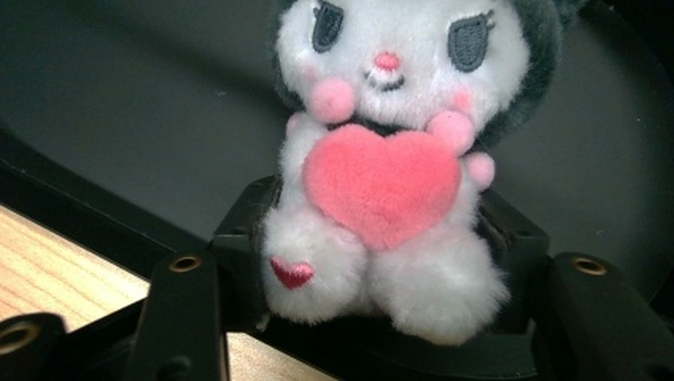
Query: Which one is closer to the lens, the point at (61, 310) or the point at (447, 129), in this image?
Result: The point at (447, 129)
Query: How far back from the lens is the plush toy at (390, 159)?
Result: 6.6cm
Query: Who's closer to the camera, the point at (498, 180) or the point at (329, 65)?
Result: The point at (329, 65)
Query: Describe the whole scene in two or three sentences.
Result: A fluffy white plush toy with a dark hood and a pink heart on its chest sits upright between black gripper parts. Behind it is a smooth, dark surface with a curved edge. A light wood-grain surface shows at the lower left.
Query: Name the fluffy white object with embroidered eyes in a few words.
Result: A plush toy
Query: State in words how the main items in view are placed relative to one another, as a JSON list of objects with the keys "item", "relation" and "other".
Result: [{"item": "plush toy", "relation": "between", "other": "black gripper parts"}, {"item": "plush toy", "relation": "in front of", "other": "smooth dark surface"}, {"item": "large pink heart", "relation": "on", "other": "chest of the plush toy"}]
